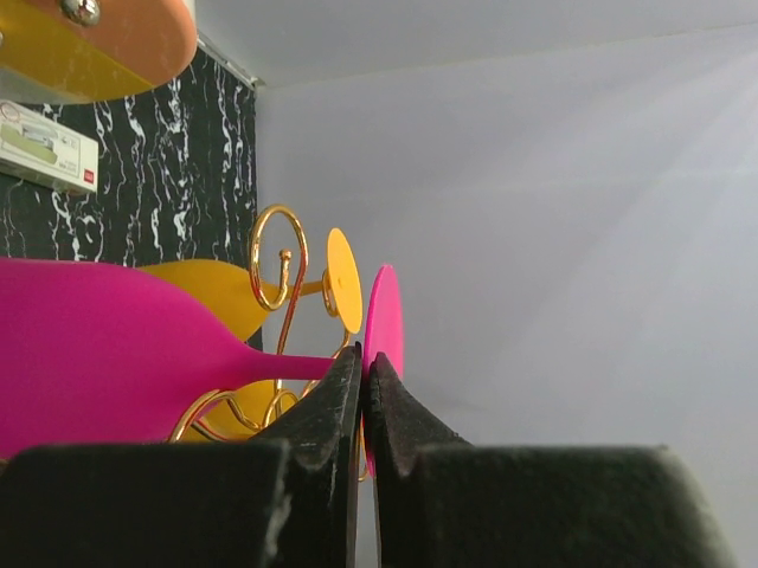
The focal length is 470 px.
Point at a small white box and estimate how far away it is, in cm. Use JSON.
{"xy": [43, 153], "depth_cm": 42.1}
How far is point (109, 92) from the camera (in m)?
0.37
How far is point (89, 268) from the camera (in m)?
0.17
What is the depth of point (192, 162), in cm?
69.9
